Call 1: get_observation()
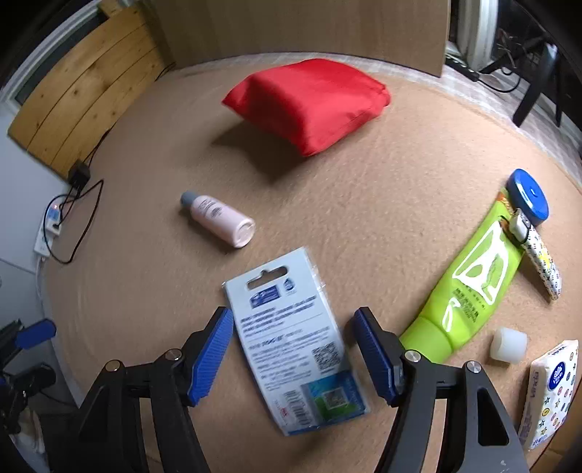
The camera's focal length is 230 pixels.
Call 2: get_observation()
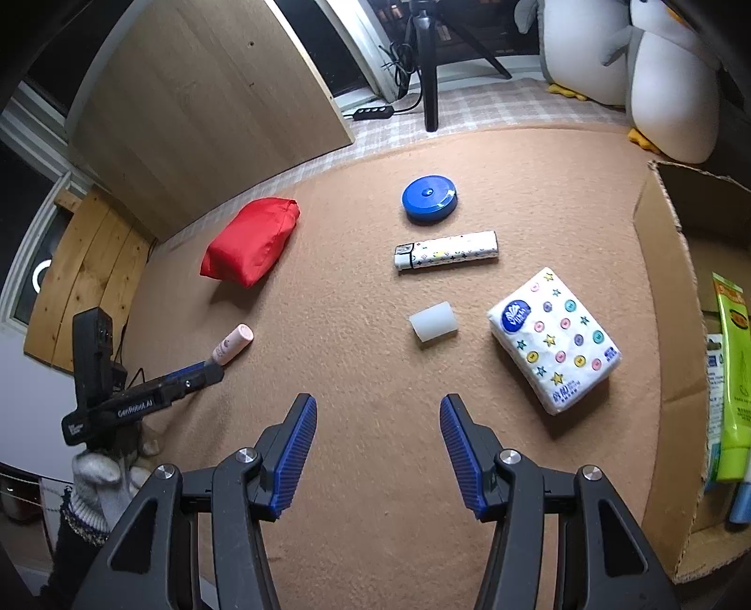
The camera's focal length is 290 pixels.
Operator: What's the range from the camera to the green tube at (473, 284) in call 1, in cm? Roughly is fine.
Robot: 10 centimeters.
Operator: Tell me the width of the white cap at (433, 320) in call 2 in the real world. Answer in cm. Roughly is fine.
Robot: 2 centimeters.
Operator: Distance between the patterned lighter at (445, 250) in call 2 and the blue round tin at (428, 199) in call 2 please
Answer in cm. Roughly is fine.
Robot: 6 centimeters.
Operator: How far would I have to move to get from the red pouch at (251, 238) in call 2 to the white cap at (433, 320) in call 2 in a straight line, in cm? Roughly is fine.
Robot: 21 centimeters.
